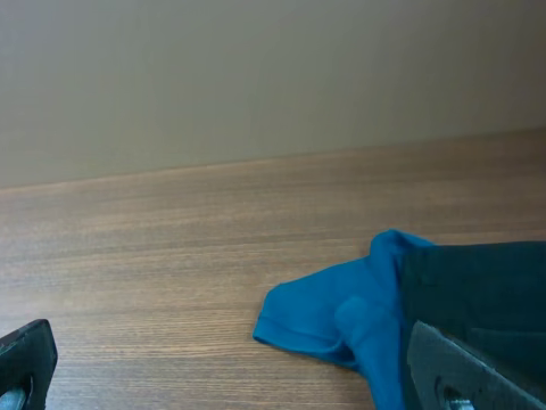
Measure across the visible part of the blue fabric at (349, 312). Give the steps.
True span ≈ 11.4 cm
Endpoints: (266, 298), (403, 322)
Apparent span = √((403 − 266)² + (322 − 298)²) = 139 px
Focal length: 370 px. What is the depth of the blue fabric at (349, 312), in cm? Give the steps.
Distance = focal length × true span / apparent span = 370 × 11.4 / 139 = 30.3 cm
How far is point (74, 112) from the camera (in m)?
0.595
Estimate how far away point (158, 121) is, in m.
0.598
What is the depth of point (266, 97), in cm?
57.0
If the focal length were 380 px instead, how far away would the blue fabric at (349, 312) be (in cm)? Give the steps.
Distance = focal length × true span / apparent span = 380 × 11.4 / 139 = 31.2 cm
